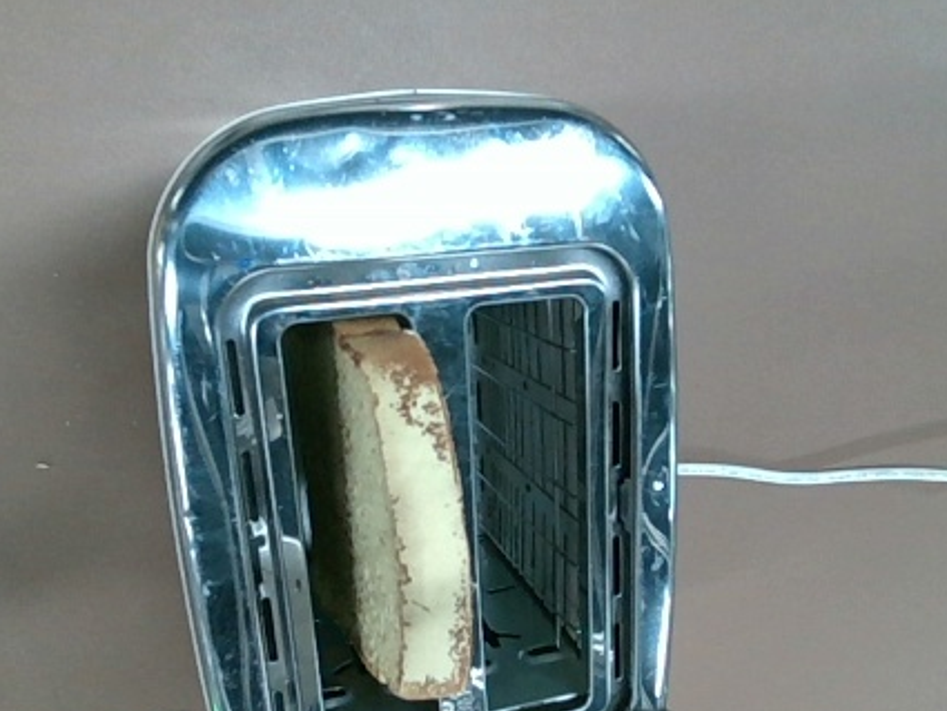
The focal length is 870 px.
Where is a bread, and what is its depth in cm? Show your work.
Location: (388, 558)
Edge pixels: (360, 318), (407, 699)
Size in the image = √((407 − 360)² + (699 − 318)²) = 384 px
Real size ≈ 10.5 cm
Depth = focal length × real size ÷ size in the image = 870 × 10.5 ÷ 384 = 23.8 cm
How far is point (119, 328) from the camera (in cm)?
38.4
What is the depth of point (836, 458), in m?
0.51
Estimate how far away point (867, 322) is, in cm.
49.4
